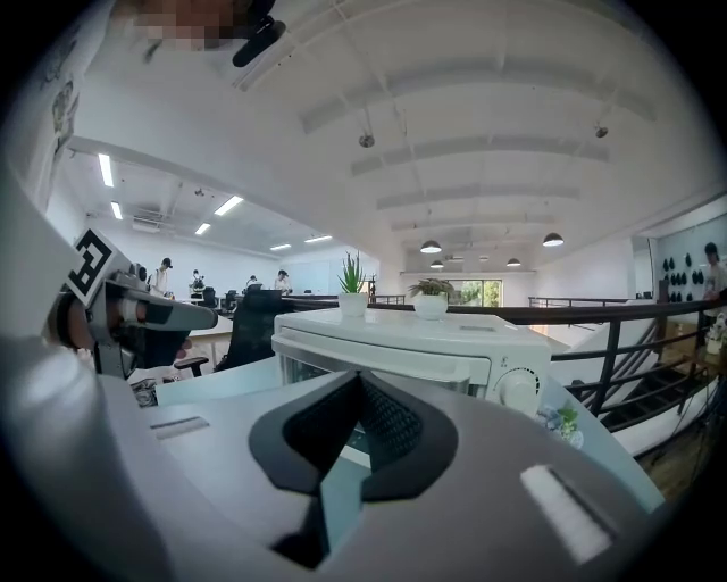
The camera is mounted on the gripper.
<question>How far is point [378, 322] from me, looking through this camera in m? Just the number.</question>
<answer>0.282</answer>
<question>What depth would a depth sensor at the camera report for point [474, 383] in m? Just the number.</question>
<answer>0.157</answer>
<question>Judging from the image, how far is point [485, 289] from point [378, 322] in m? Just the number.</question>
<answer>6.372</answer>
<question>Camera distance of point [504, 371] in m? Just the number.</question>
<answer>0.139</answer>
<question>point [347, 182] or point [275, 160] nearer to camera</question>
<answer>point [275, 160]</answer>
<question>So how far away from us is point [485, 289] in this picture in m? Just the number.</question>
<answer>5.104</answer>
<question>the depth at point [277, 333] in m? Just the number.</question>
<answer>0.298</answer>
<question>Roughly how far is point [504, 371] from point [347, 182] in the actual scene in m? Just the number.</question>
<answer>3.926</answer>
